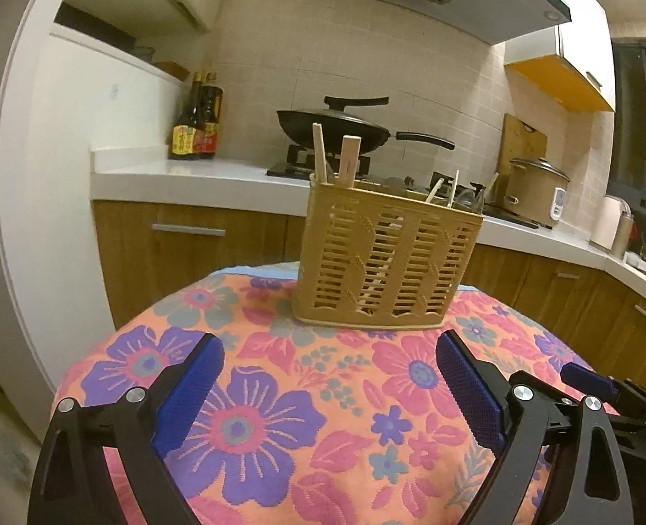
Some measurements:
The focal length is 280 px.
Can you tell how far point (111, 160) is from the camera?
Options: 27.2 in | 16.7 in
16.7 in
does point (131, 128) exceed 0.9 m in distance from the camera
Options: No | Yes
No
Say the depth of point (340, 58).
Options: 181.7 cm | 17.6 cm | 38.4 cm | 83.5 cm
83.5 cm
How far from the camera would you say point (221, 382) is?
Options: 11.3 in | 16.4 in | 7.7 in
7.7 in
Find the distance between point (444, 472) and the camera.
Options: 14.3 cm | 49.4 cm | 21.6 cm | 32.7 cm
14.3 cm
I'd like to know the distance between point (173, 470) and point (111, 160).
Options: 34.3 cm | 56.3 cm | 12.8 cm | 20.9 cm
56.3 cm
